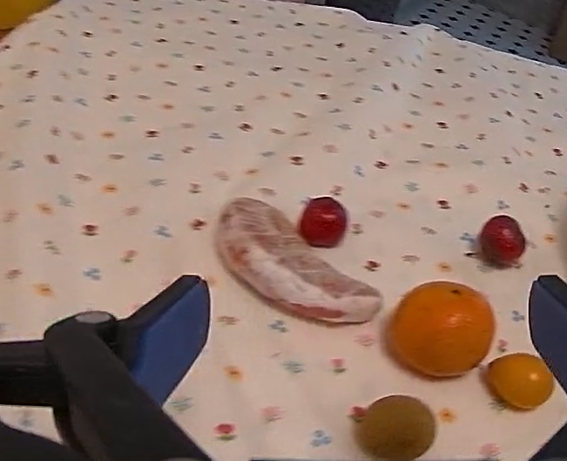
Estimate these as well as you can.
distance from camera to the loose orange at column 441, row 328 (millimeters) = 259
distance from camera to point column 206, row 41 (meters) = 0.477
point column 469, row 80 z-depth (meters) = 0.484
